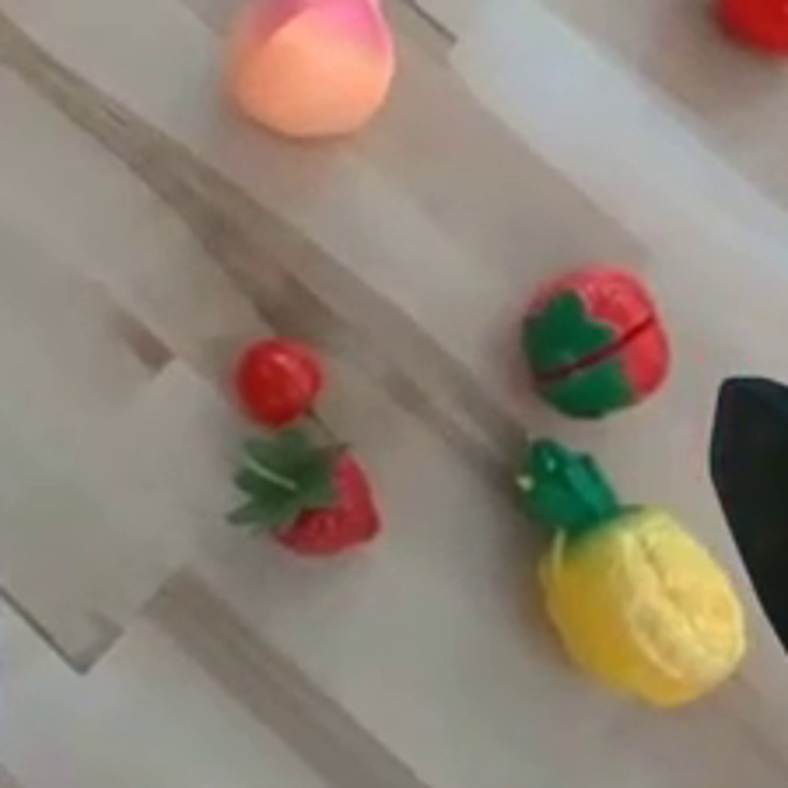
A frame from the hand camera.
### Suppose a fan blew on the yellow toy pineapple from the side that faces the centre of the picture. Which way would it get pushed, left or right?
right

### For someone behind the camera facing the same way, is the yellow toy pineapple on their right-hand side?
yes

